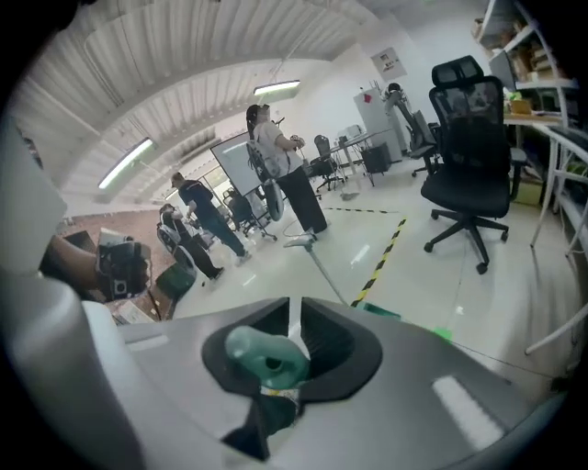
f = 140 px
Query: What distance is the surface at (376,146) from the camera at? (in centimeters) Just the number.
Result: 223.0
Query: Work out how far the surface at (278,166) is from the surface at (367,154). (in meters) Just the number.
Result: 2.035
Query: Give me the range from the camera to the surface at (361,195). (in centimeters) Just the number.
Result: 202.2
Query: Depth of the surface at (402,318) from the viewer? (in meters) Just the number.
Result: 0.575
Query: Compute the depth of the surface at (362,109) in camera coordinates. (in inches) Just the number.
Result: 82.7
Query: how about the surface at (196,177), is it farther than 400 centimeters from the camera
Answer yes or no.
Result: Yes.
